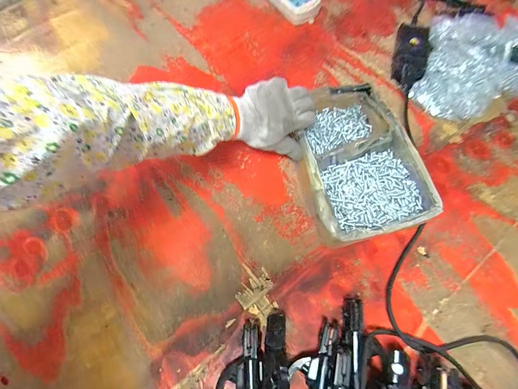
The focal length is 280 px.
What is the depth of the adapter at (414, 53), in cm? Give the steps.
Endpoints: (417, 25), (404, 92)
Real size ~ 13.2 cm
Size in the image = sqrt((417 - 404)**2 + (92 - 25)**2) = 68 px
Distance from the camera = focal length * real size / size in the image = 280 * 13.2 / 68 = 54.4 cm
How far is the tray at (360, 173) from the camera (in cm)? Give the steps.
Endpoints: (345, 85), (384, 234)
Real size ~ 25.0 cm
Size in the image = sqrt((384 - 345)**2 + (234 - 85)**2) = 154 px
Distance from the camera = focal length * real size / size in the image = 280 * 25.0 / 154 = 45.5 cm
